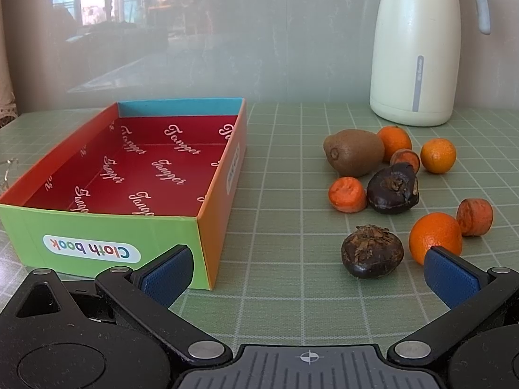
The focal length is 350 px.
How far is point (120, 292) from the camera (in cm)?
7.7
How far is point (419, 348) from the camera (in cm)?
6.1
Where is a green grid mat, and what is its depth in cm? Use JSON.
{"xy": [291, 206], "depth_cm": 30.7}
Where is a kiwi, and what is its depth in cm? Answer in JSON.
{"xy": [353, 152], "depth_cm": 33.3}
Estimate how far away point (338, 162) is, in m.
0.34
